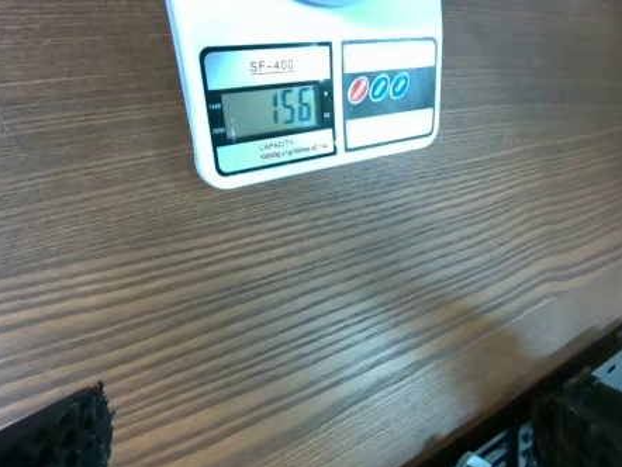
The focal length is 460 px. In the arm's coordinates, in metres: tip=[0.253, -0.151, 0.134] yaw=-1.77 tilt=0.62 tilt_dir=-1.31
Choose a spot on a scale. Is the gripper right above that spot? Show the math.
Scale: at (311, 75)
Where the gripper would land: (163, 272)
Offset right in the image ~ 0.070 m
Offset up in the image ~ 0.094 m
Image right, in the arm's axes = (cos(yaw), sin(yaw)) = (cos(-1.77), sin(-1.77)) = (-0.198, -0.980)
Image up, in the arm's axes = (-sin(yaw), cos(yaw)) = (0.980, -0.198)
Move = offset right * image right + offset up * image up = 0.070 * (-0.198, -0.980) + 0.094 * (0.980, -0.198) = (0.078, -0.087) m
New position = tip + move = (0.253, -0.151) + (0.078, -0.087) = (0.331, -0.238) m
Length of the move = sqrt(0.078**2 + (-0.087)**2) = 0.117 m
Lined up (within 0.02 m)? 0.117 >= 0.02, so no
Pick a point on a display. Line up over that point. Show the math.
Display: at (265, 111)
Where the gripper would land: (163, 272)
Offset right in the image ~ 0.046 m
Offset up in the image ~ 0.075 m
Image right, in the arm's axes = (cos(yaw), sin(yaw)) = (cos(-1.77), sin(-1.77)) = (-0.198, -0.980)
Image up, in the arm's axes = (-sin(yaw), cos(yaw)) = (0.980, -0.198)
Move = offset right * image right + offset up * image up = 0.046 * (-0.198, -0.980) + 0.075 * (0.980, -0.198) = (0.064, -0.060) m
New position = tip + move = (0.253, -0.151) + (0.064, -0.060) = (0.317, -0.211) m
Length of the move = sqrt(0.064**2 + (-0.060)**2) = 0.088 m
Lined up before moving (within 0.02 m)? 0.088 >= 0.02, so no
